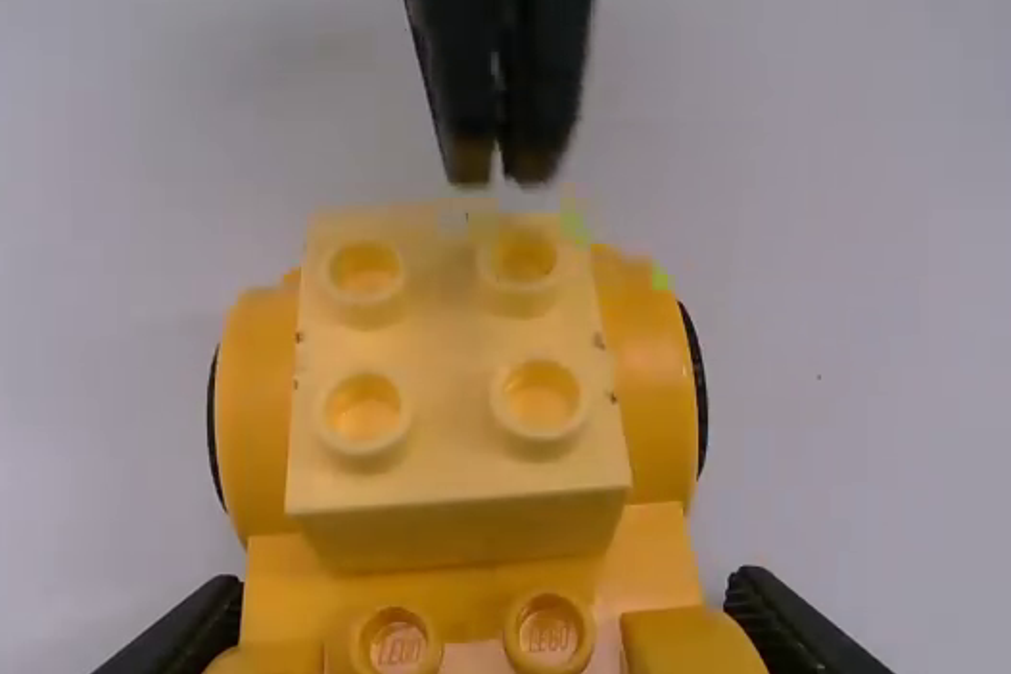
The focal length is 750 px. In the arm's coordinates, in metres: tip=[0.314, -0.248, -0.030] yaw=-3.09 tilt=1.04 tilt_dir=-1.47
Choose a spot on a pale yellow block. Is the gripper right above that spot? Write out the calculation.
Pale yellow block: at (451, 454)
Spot straight below the gripper: (488, 615)
Offset right in the image ≈ -0.001 m
Offset up in the image ≈ 0.006 m
Image right, in the arm's axes = (cos(yaw), sin(yaw)) = (cos(-3.09), sin(-3.09)) = (-0.999, -0.052)
Image up, in the arm's axes = (-sin(yaw), cos(yaw)) = (0.052, -0.999)
Move = offset right × image right + offset up × image up = -0.001 × (-0.999, -0.052) + 0.006 × (0.052, -0.999) = (0.001, -0.006) m
New position = tip + move = (0.314, -0.248) + (0.001, -0.006) = (0.315, -0.254) m
Distance to move = √(0.001² + (-0.006)²) = 0.006 m
Lined up (within 0.02 m)? 0.006 < 0.02, so yes
